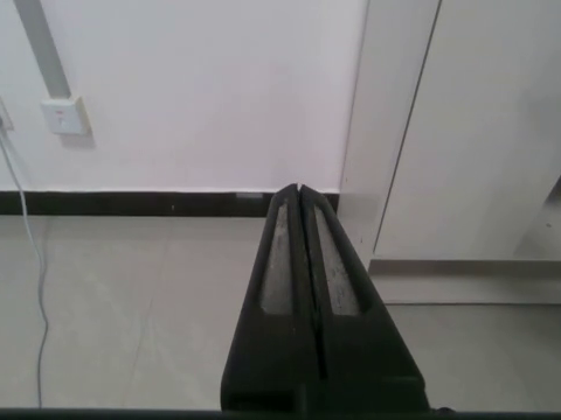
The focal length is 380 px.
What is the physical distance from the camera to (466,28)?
1.242 feet

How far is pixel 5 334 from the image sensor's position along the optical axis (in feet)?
1.991

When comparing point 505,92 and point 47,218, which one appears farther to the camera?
point 47,218

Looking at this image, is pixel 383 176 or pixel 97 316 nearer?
pixel 383 176

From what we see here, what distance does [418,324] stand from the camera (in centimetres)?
66.3

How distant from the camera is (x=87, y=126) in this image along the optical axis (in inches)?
26.66

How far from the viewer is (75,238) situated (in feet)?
2.478

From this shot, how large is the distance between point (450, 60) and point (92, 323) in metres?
0.649

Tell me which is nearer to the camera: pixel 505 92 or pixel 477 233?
pixel 505 92

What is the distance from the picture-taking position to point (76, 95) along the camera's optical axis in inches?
25.43

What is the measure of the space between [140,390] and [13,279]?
349mm

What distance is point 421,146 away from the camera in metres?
0.462

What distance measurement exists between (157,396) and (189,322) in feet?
0.416

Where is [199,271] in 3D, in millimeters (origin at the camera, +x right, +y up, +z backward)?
(-156, -117, -715)

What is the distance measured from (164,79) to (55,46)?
176 millimetres

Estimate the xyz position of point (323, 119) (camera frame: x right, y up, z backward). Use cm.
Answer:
(7.7, 16.6, -70.1)

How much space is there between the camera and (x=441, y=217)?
0.542 meters

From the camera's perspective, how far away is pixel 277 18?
1.947ft

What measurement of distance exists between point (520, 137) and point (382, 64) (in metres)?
0.193

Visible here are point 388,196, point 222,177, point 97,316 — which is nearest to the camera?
point 388,196

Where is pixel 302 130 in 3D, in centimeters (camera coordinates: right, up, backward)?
(3.9, 14.9, -71.2)

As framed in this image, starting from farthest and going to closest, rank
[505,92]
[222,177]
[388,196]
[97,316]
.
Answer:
[222,177] → [97,316] → [388,196] → [505,92]

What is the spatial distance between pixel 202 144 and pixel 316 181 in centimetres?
24.0
